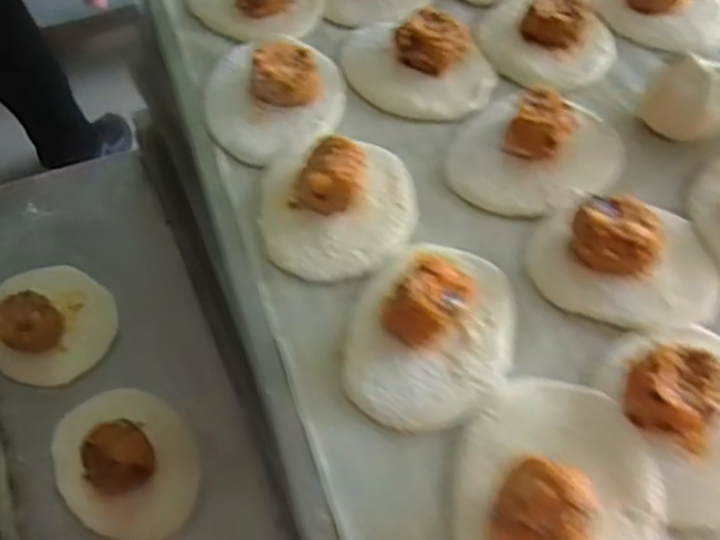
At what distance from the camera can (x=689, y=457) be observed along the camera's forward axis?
0.330 meters

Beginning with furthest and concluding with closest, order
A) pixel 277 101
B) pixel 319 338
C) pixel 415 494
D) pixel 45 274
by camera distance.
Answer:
pixel 45 274 → pixel 277 101 → pixel 319 338 → pixel 415 494

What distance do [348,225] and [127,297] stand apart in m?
0.222

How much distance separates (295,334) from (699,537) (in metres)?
0.197

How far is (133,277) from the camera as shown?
0.549 metres

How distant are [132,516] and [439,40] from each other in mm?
346

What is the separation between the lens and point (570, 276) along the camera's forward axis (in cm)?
38.6

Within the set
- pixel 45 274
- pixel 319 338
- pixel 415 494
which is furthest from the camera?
pixel 45 274

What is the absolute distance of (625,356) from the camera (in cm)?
34.7

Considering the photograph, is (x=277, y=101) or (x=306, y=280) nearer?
(x=306, y=280)

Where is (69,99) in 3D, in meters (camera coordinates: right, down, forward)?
(-0.548, -0.322, 1.373)

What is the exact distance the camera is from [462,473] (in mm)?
325

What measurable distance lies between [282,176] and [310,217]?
0.033 meters

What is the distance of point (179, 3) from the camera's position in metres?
0.514

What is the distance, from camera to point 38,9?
138.5 centimetres

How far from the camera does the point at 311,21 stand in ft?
1.667

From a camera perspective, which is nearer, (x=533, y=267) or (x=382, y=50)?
(x=533, y=267)

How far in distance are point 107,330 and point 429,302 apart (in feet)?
0.894

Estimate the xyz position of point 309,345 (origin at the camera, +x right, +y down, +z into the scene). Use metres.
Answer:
(-0.025, 0.037, 0.358)

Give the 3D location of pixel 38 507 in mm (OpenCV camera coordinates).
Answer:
(-198, 146, 449)

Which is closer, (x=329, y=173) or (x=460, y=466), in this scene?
(x=460, y=466)

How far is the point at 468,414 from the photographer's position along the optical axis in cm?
34.1

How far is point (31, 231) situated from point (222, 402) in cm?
20.6
